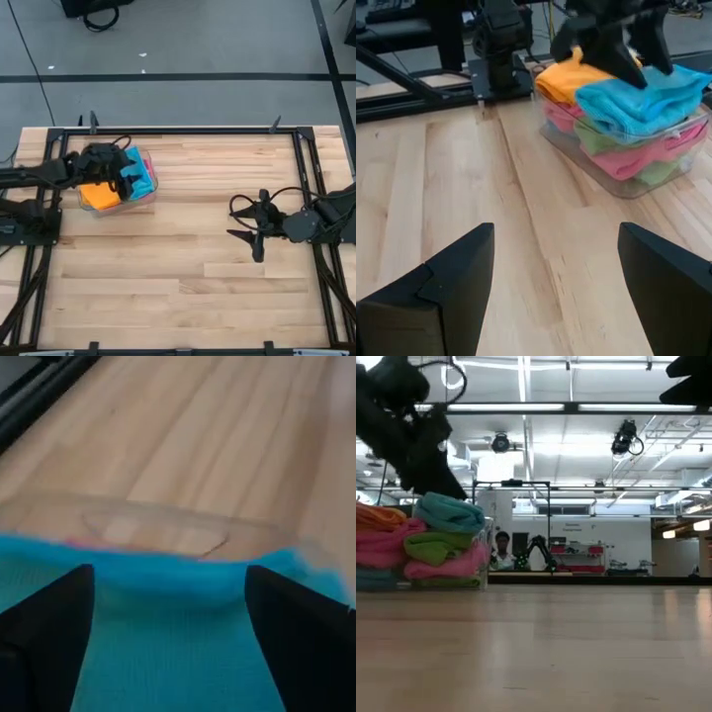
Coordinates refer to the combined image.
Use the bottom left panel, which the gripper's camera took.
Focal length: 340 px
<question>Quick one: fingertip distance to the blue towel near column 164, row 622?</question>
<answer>About 122 mm from the blue towel near column 164, row 622.</answer>
